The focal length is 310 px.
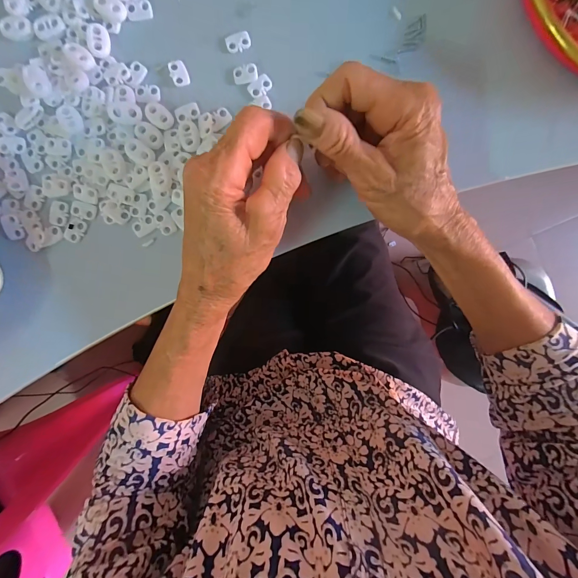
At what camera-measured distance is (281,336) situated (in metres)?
0.421

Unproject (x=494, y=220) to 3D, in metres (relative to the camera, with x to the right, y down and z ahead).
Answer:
(1.088, -0.363, 1.655)

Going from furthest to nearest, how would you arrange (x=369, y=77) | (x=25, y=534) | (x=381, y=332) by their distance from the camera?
(x=25, y=534) > (x=381, y=332) > (x=369, y=77)

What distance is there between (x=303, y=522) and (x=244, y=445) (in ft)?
0.399

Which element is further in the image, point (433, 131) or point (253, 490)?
point (253, 490)

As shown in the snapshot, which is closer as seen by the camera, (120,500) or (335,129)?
(335,129)

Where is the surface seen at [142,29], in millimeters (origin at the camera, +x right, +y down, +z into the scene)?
(-109, -192, 232)

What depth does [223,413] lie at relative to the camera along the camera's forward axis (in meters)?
0.348

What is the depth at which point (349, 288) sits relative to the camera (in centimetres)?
40.4

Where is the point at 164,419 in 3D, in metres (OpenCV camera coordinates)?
(-0.094, 0.098, 0.235)

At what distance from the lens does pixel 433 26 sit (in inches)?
9.15

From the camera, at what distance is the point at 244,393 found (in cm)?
35.5

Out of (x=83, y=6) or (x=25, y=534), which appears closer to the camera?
(x=83, y=6)

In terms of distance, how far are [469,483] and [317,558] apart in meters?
0.135

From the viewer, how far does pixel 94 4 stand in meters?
0.222

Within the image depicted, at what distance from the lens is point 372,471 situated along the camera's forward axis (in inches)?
9.86

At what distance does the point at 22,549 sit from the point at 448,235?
80.7 centimetres

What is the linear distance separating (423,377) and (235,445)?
0.799ft

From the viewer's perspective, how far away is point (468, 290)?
0.738ft

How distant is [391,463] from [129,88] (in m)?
0.349

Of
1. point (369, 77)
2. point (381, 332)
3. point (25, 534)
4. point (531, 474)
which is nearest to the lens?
point (369, 77)

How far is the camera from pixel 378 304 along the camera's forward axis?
15.76 inches

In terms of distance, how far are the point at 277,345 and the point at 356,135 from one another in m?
0.295
